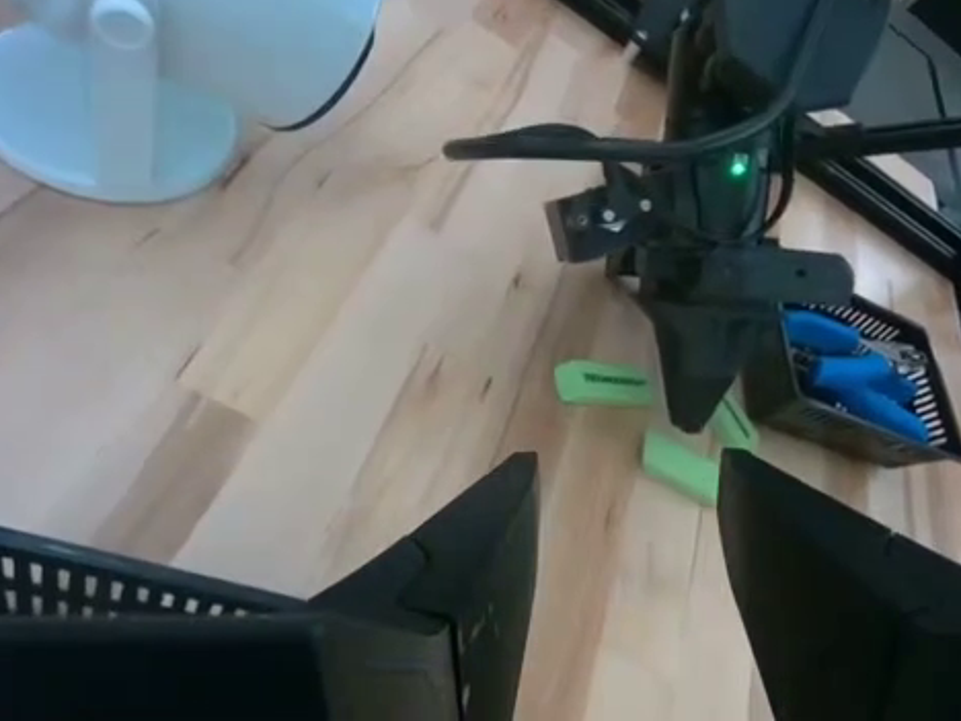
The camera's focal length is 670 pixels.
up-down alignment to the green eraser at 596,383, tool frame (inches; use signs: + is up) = -3.4
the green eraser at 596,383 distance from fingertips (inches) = 10.6
